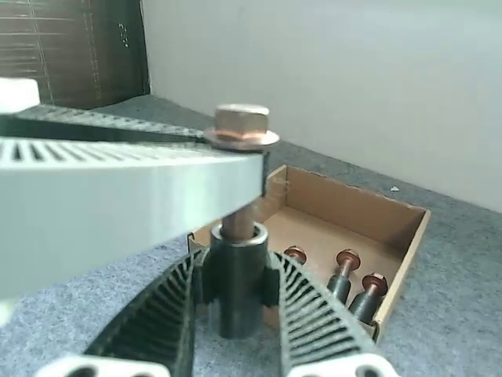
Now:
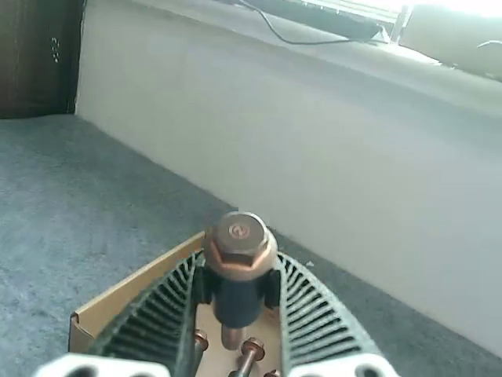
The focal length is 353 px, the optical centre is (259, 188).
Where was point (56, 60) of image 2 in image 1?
[126, 45]
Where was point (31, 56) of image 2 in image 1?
[106, 45]
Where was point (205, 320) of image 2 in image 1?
[300, 242]
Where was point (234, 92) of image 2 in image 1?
[292, 32]
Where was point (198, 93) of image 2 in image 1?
[257, 44]
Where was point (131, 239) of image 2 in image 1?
hidden
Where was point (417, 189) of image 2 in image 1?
out of view
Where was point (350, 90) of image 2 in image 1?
out of view
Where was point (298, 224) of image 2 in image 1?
[376, 152]
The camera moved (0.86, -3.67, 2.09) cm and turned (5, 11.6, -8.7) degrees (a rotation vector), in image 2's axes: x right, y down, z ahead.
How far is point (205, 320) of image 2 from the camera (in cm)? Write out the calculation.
Same point in image 1: (300, 242)
Lens distortion: small
Without the rotation = (300, 242) rotated by (-5, -11.6, 8.7) degrees = (217, 274)
Shift in y = 274 - 320 = -46 px
Pixels from centre = 274 - 188 = 86 px
Depth = (focal length * move down - pixels from centre * move ahead) / shift = (353 * (-3.67) - 86 * 2.09) / (-46) = (-1295.51 - 179.74) / (-46) = -1475.25 / (-46) = 32.1 cm
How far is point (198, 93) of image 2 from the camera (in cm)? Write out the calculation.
Same point in image 1: (257, 44)
Lens distortion: small
Without the rotation = (257, 44) rotated by (-5, -11.6, 8.7) degrees = (205, 73)
Shift in y = 73 - 93 = -20 px
Pixels from centre = 73 - 188 = -115 px
Depth = (focal length * move down - pixels from centre * move ahead) / shift = (353 * (-3.67) - (-115) * 2.09) / (-20) = (-1295.51 - (-240.35)) / (-20) = -1055.16 / (-20) = 52.8 cm
